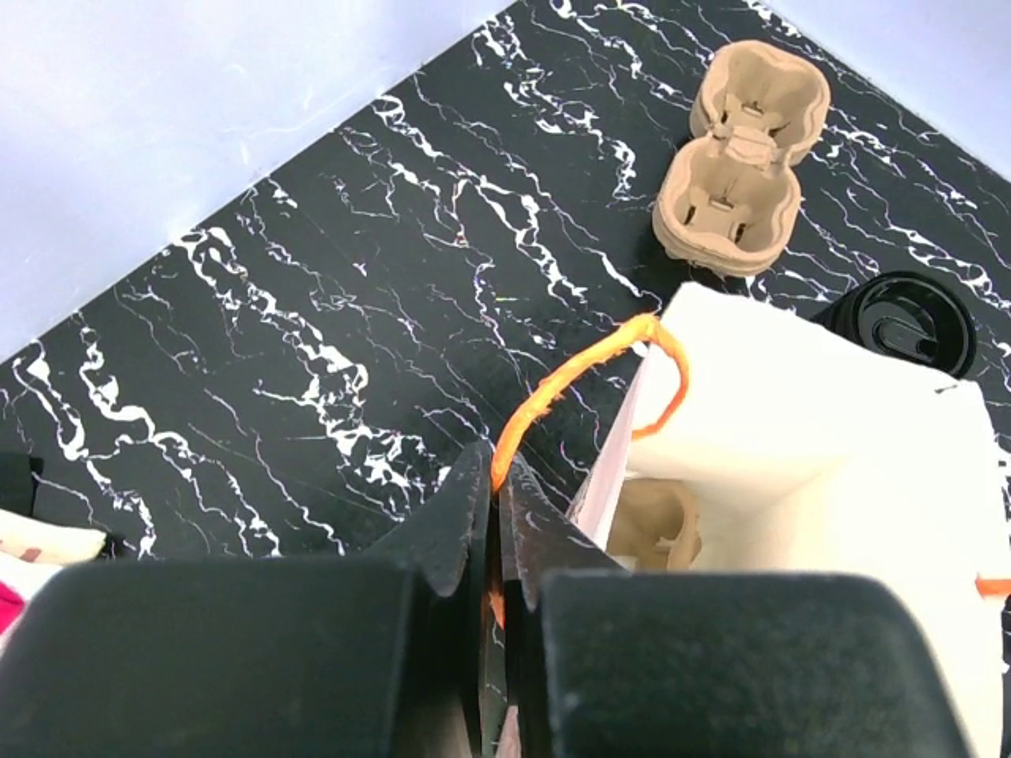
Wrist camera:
Operator: How wide do my fingers need to spread to hold the brown cup carrier seen at x=729, y=204? Report lengths in centimeters.
Robot: 8.8 cm
Operator: From where this photo was taken, how far away is the brown cup carrier seen at x=729, y=204? Report lengths in centimeters.
Robot: 52.9 cm
